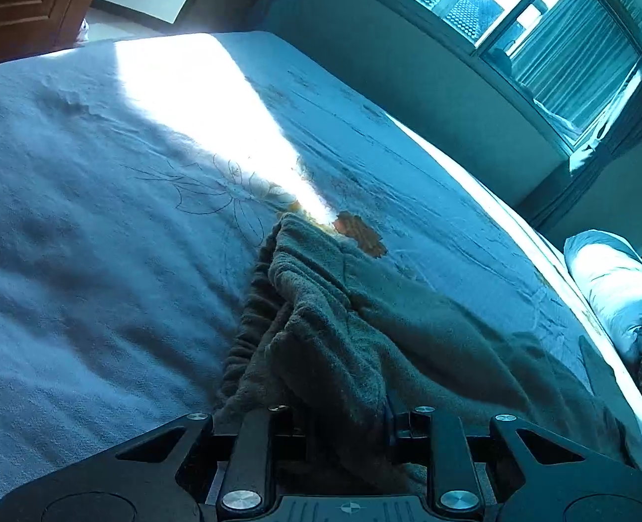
**What's the straight distance from point (306, 312) over to point (449, 466) in cm?**
7.8 centimetres.

**What's the straight distance from the pillow at (623, 302) over to the bed at (78, 268) in cm?**
125.2 centimetres.

**What's the straight distance from point (597, 227) over to point (623, 372) in cm?**
131.0 centimetres.

**What's the straight distance from point (511, 101) over to point (344, 18) in cm?**
87.5 centimetres.

**is the pillow at (623, 302) nearer to camera compared to the bed at (78, 268)**
Nope.

**What's the distance to point (511, 101) from the camera position in cm?**
153.2 centimetres.

**From this vantage point, how far off is point (306, 312) in cm?**
13.2 centimetres.

